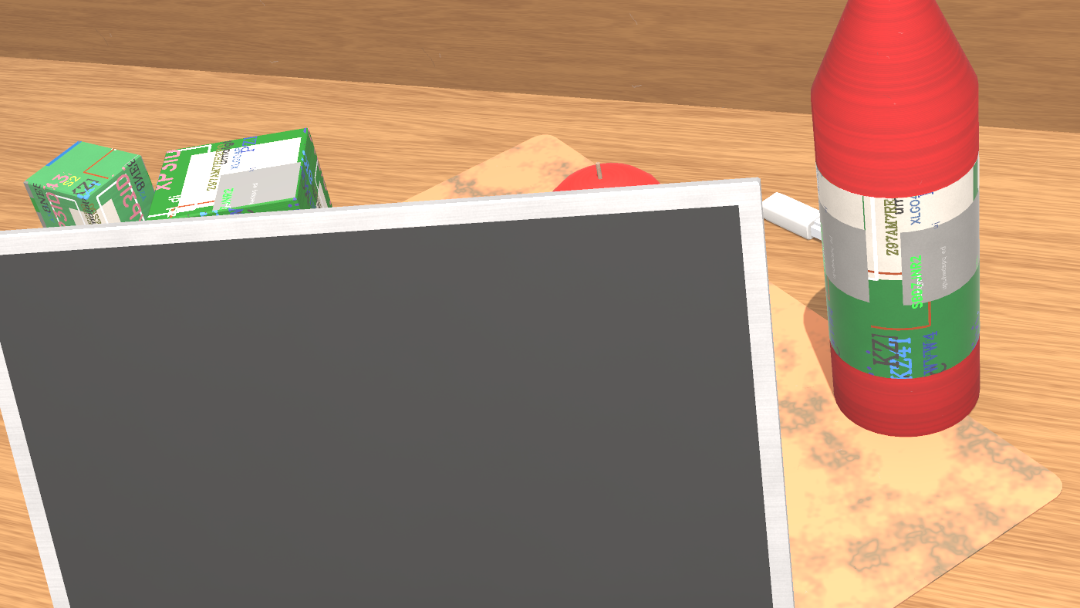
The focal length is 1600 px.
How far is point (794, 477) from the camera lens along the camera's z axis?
816 mm

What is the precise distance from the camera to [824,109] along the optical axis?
73.2 centimetres

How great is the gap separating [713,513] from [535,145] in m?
0.464

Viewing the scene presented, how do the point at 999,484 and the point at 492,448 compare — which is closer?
the point at 492,448

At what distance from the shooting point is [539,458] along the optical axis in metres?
0.702

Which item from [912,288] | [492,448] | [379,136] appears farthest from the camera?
[379,136]

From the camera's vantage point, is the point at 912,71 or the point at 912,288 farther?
the point at 912,288

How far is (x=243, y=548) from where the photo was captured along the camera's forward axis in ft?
2.448

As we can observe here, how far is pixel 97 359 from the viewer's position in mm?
722

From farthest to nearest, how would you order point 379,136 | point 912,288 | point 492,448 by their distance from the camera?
point 379,136 → point 912,288 → point 492,448

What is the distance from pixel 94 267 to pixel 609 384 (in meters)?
0.232

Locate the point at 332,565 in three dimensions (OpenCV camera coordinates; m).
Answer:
(-0.096, 0.121, 0.742)

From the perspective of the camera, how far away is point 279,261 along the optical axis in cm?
68.8

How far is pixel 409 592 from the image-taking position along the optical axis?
740 mm

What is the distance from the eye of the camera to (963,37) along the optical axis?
1.280 metres

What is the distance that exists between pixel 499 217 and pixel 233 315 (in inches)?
5.12

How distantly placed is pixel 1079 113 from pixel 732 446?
72.4 centimetres

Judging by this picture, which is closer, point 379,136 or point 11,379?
point 11,379

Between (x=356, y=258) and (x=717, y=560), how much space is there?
0.677 ft

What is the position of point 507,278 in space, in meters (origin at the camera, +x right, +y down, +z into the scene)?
(-0.014, -0.011, 0.673)

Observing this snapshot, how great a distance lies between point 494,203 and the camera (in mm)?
662

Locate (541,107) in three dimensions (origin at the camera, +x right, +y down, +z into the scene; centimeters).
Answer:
(0.1, -14.1, 115.0)
